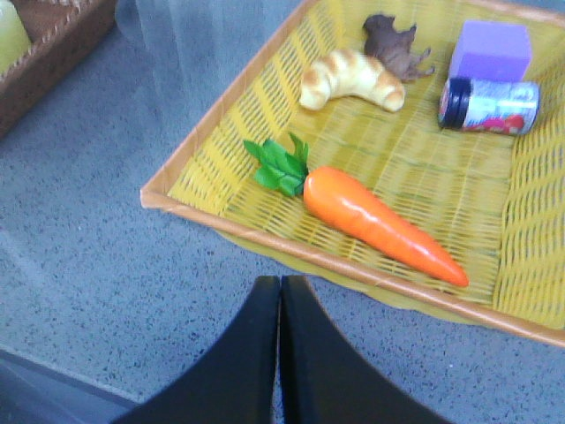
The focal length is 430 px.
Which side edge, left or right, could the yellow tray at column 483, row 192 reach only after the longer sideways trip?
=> left
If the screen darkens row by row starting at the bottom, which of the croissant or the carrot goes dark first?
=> the carrot
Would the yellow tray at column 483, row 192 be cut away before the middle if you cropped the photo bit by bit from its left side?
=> no
